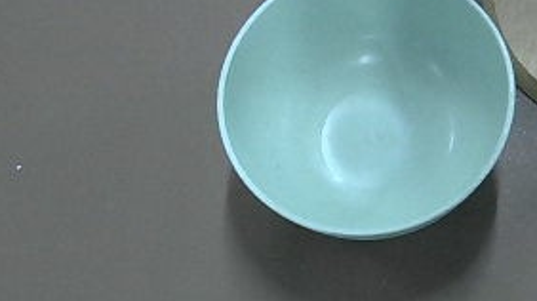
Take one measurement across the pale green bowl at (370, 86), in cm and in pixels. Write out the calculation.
Physical size ≈ 13.2 cm
Opposite edges: (218, 100), (513, 100)
Apparent size = 513 − 218 = 295 px
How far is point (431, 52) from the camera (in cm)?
42.7
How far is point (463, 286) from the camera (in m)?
0.424
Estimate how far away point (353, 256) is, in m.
0.432
